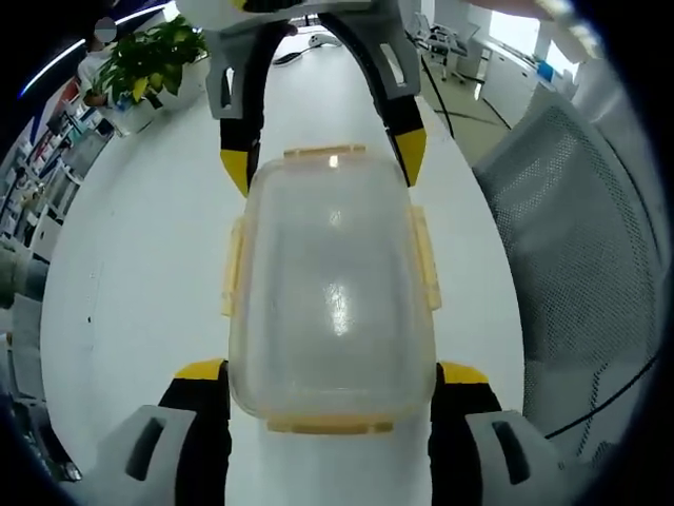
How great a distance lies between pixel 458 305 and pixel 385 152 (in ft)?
0.645

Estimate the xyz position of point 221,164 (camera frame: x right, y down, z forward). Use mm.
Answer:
(-160, -136, 268)

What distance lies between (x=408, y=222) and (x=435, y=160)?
17.9 centimetres

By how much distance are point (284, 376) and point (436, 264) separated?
0.530 feet

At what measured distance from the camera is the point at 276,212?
0.135 m

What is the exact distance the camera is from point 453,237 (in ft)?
0.660

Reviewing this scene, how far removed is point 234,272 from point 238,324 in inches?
1.13

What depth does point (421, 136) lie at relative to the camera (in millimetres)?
111

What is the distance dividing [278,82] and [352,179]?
0.441m

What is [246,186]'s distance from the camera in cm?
13.8

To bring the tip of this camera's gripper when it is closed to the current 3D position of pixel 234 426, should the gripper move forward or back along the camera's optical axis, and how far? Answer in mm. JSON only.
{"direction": "forward", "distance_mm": 22}

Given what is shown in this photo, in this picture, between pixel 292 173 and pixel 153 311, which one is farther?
pixel 153 311

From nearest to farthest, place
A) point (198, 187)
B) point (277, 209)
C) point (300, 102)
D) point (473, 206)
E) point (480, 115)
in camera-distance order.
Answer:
point (277, 209) → point (473, 206) → point (198, 187) → point (300, 102) → point (480, 115)

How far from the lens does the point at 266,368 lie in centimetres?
10.1

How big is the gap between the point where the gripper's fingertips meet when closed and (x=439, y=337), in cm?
10.3

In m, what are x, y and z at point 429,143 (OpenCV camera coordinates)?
(0.131, -0.160, 0.255)

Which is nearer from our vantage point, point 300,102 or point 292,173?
point 292,173

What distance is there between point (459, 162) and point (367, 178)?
0.193 metres

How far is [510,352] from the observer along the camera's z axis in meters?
0.152

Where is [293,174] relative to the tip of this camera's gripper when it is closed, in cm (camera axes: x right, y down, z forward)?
(-2.5, -10.9, 1.8)

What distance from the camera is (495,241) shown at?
0.642ft

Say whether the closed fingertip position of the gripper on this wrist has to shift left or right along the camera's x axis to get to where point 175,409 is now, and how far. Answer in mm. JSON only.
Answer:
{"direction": "left", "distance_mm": 57}

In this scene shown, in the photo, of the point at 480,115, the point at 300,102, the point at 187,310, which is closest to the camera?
the point at 187,310

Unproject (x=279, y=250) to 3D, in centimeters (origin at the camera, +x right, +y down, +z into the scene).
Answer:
(-3.1, -0.6, 12.6)

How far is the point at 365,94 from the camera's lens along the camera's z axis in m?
0.318

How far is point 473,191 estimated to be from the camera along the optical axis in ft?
0.727

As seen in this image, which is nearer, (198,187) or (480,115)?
(198,187)
